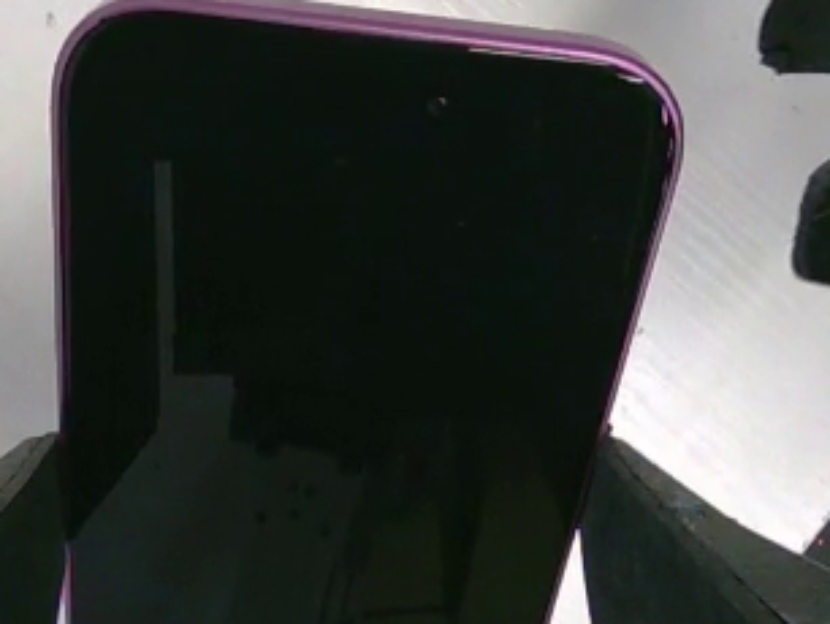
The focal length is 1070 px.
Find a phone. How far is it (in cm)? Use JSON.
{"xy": [356, 234], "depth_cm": 12.6}
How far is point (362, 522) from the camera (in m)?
0.144
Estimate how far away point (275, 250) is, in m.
0.127
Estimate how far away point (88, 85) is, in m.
0.120
